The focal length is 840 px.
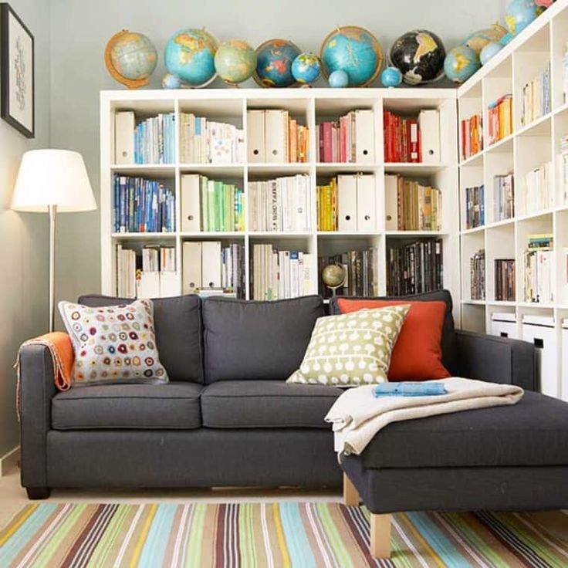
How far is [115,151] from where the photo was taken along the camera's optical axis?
4.50m

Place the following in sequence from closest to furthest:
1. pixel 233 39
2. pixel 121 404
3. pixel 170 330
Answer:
pixel 121 404
pixel 170 330
pixel 233 39

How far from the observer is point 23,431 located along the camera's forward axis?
10.9ft

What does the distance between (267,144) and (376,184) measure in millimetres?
629

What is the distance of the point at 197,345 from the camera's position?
3.95m

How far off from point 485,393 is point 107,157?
252cm

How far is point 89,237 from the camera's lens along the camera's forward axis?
4.77 meters

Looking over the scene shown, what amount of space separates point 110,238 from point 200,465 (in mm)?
1559

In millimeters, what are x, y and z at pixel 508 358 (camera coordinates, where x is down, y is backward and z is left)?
(295, -3322, -891)

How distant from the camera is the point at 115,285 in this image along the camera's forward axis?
4.44 meters

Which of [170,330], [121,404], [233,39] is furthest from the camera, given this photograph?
[233,39]

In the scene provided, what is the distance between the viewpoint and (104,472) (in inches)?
130

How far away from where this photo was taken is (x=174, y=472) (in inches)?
130

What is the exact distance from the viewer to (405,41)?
4488 millimetres

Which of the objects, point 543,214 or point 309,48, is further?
point 309,48

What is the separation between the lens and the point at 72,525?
295 cm

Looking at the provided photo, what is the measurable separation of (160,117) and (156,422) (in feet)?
6.16

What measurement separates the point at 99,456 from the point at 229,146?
192 centimetres

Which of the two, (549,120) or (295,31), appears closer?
(549,120)

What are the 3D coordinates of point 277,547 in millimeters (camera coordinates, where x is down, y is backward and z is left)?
(838, -2668, 21)

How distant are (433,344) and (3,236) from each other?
204cm

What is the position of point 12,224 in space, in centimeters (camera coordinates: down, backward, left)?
(-29, -405, 131)

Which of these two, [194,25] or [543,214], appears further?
[194,25]
